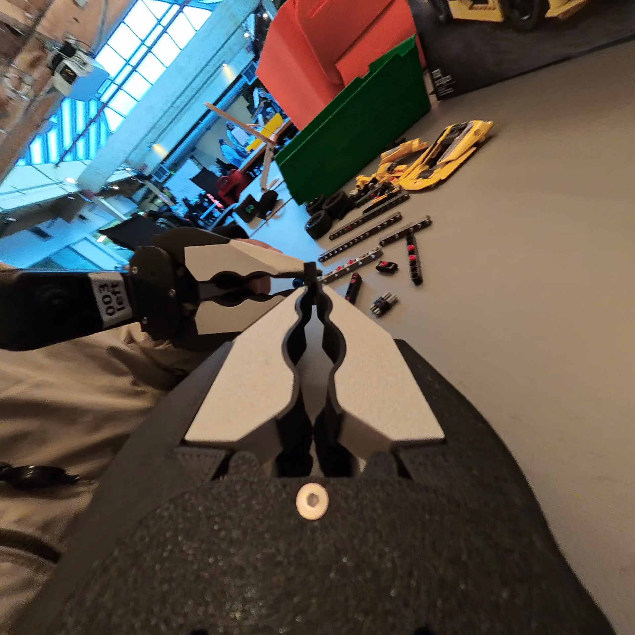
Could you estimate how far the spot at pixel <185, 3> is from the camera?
449 cm.
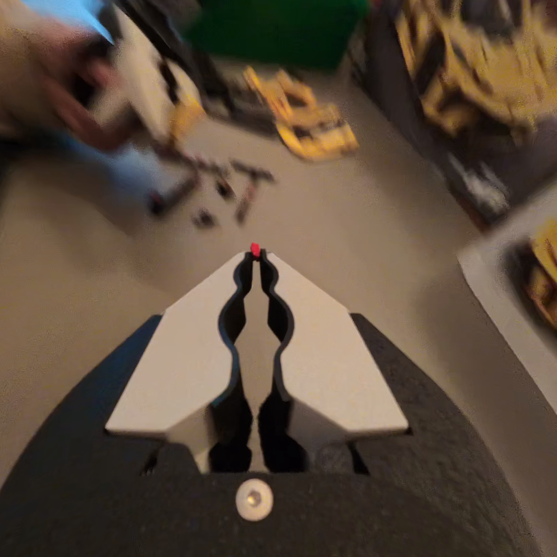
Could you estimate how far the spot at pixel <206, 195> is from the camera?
32 cm.
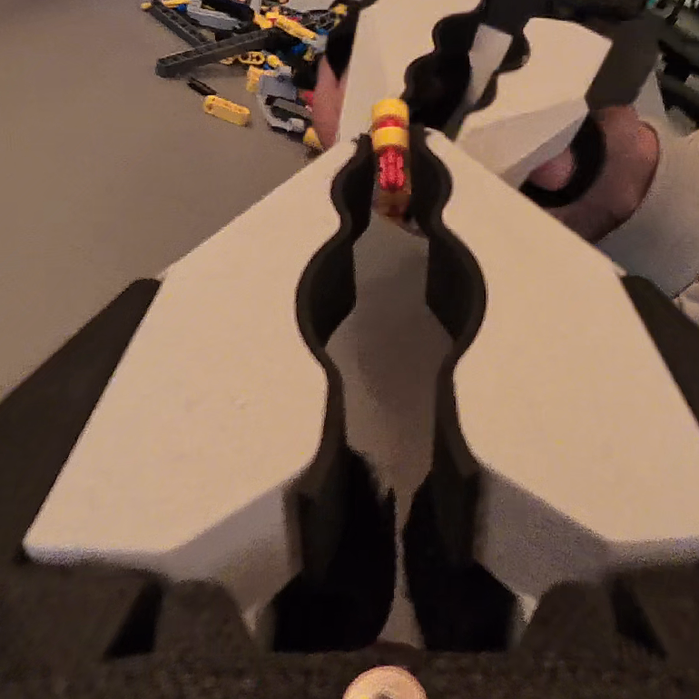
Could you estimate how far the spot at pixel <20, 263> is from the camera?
26 cm.
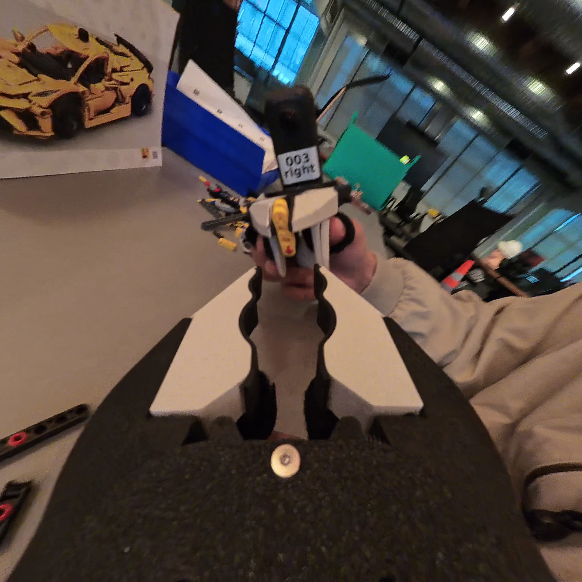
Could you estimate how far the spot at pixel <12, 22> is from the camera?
19 cm.
